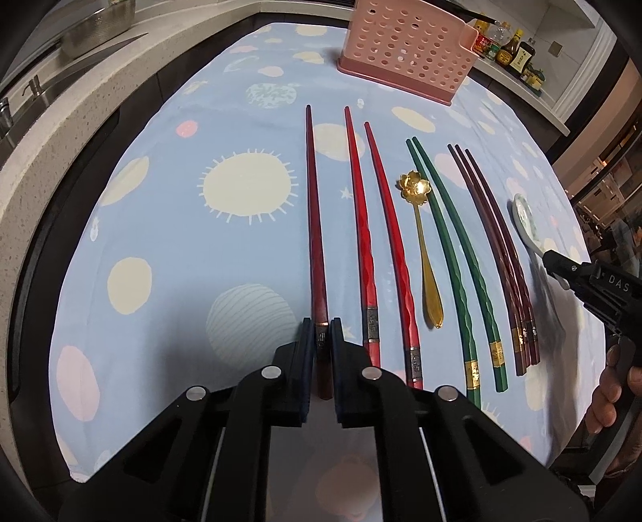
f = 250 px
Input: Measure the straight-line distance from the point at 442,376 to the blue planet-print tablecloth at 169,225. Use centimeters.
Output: Approx. 19.1 cm.
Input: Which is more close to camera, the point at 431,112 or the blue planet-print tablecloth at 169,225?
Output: The blue planet-print tablecloth at 169,225.
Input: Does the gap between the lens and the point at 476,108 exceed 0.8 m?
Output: No.
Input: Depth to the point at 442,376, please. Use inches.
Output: Approx. 4.8 in.
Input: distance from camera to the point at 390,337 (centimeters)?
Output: Approx. 12.9 cm.
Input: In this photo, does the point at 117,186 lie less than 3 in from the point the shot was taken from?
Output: No.
